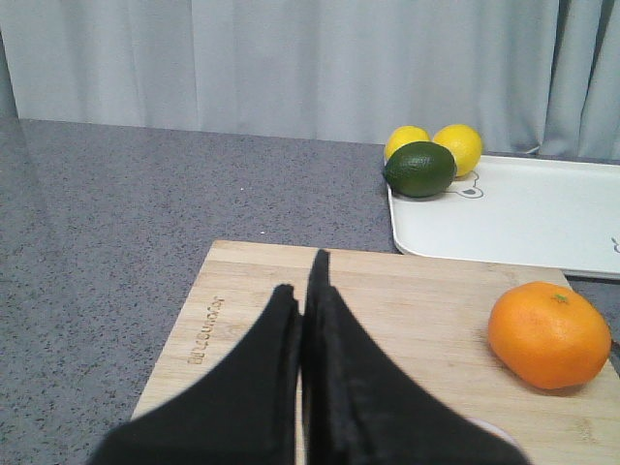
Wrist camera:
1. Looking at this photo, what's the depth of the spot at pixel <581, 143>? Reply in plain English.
The spot at pixel <581, 143> has a depth from the camera of 0.731 metres.
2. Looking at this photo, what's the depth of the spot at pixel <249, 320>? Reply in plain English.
The spot at pixel <249, 320> has a depth from the camera of 0.372 metres.
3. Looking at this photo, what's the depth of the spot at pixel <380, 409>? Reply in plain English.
The spot at pixel <380, 409> has a depth from the camera of 0.067 metres.
